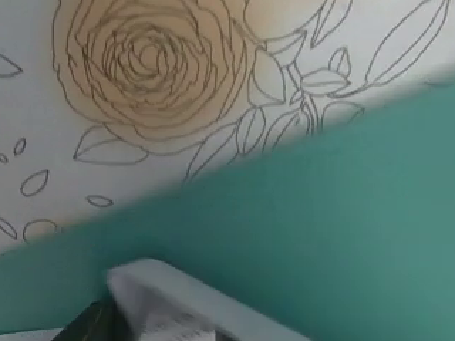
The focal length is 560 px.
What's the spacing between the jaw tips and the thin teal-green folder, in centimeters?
7.3 cm.
